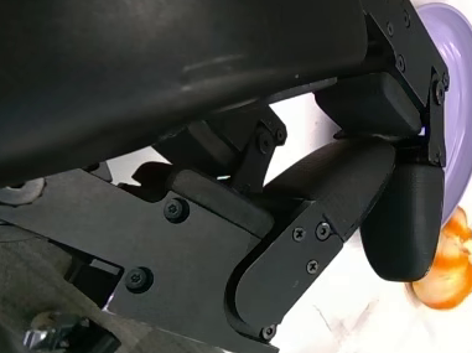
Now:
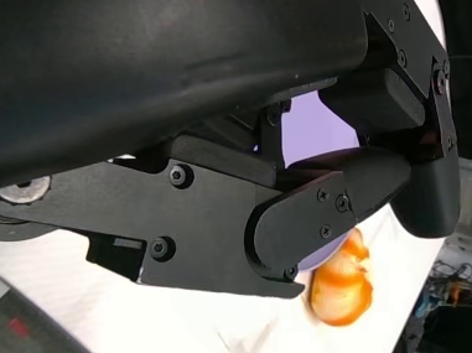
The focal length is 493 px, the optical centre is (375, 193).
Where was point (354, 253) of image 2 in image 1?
[458, 233]
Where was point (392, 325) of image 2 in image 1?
out of view
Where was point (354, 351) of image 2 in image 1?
[455, 335]
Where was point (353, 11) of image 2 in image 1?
on the gripper
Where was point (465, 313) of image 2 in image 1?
out of view
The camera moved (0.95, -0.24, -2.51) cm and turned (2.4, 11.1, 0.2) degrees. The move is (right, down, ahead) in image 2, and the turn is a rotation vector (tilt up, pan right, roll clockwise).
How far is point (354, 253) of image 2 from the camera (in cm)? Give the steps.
Same point in image 1: (458, 233)
Lens distortion: small
Corrected for the turn = (458, 233) rotated by (-2.4, -11.1, -0.2) degrees = (362, 253)
Parallax in x = 362 - 354 = 8 px, too small to triangulate
Depth: about 53.3 cm
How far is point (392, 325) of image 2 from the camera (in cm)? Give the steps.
Same point in image 1: out of view, so can't triangulate
Depth: about 79.1 cm
